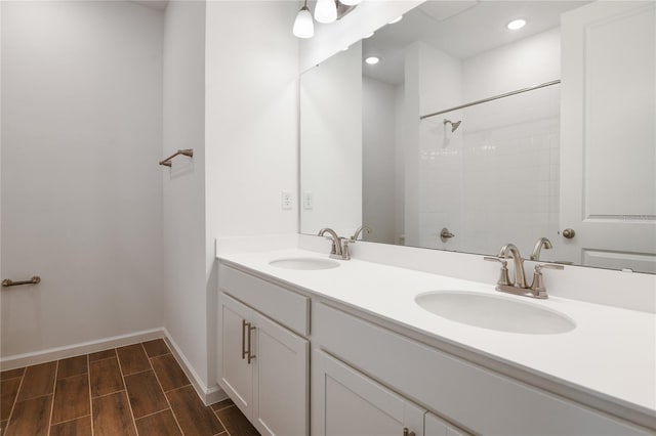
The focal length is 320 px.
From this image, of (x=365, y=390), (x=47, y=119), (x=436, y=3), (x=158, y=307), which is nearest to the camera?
(x=365, y=390)

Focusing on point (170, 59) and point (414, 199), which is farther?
point (170, 59)

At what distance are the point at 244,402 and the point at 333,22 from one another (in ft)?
6.52

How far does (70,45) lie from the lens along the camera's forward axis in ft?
7.23

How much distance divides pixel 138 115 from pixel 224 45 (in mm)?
1142

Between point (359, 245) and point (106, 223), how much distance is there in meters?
1.91

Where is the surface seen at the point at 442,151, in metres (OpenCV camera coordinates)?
(0.47, -0.27, 1.32)

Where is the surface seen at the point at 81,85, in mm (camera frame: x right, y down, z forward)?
(-1720, -926, 2246)

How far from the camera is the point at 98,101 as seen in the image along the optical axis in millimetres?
2305

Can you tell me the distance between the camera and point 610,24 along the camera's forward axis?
90cm

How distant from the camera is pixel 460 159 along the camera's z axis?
125 cm

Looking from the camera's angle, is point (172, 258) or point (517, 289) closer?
point (517, 289)

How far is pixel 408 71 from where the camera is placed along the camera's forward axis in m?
1.46

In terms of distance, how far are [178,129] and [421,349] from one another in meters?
2.03

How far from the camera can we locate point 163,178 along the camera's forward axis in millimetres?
2545

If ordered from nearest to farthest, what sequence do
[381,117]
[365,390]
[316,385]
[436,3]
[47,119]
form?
[365,390]
[316,385]
[436,3]
[381,117]
[47,119]

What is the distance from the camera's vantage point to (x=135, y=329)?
246 cm

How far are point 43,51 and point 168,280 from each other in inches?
68.4

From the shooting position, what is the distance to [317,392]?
1.04 meters

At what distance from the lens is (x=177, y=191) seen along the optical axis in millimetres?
2150

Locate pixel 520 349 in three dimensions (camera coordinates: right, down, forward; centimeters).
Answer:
(37, 25, 61)

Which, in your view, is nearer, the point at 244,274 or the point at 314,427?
the point at 314,427

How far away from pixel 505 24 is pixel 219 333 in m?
1.85
